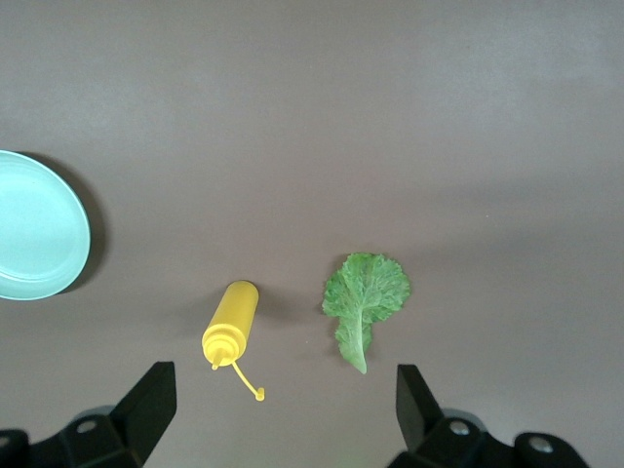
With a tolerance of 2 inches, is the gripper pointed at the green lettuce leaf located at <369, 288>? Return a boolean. false
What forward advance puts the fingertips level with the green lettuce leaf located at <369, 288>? approx. 35.4 centimeters
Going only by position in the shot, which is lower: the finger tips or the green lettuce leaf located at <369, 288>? the finger tips
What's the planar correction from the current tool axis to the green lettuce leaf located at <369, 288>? right 9.0 centimeters, down 5.4 centimeters
